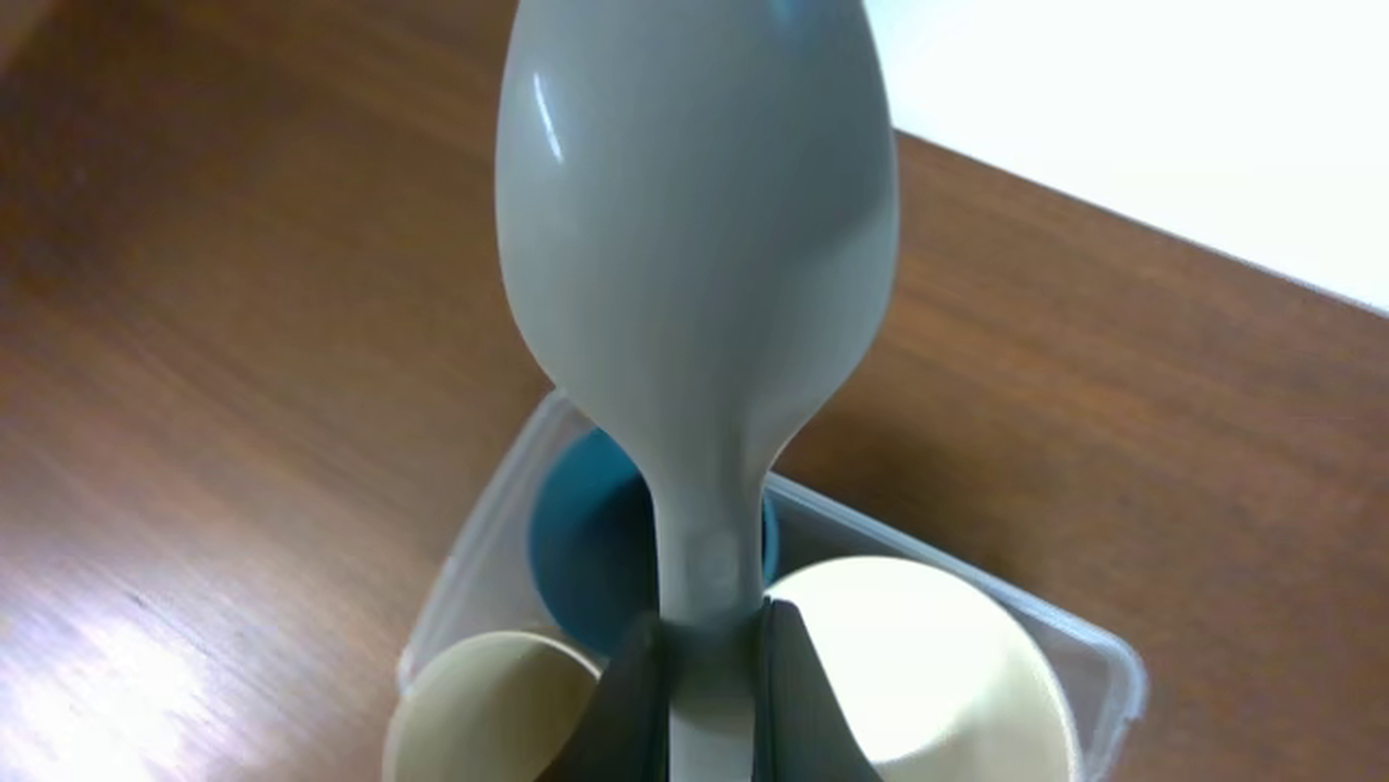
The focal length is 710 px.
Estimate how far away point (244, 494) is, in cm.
50.7
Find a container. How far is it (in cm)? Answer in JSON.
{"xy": [485, 598], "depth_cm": 45.9}
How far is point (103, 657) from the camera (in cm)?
48.9
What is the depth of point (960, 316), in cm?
46.4
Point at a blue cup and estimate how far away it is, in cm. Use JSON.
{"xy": [591, 541], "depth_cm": 29.5}
